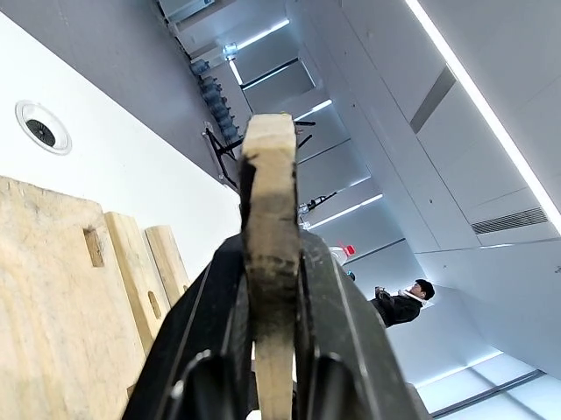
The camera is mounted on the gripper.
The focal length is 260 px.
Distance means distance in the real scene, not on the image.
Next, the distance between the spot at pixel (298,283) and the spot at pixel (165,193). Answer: They're about 46 centimeters apart.
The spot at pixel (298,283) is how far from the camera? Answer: The camera is 7 centimeters from the spot at pixel (298,283).
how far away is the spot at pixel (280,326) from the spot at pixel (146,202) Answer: 39 centimeters
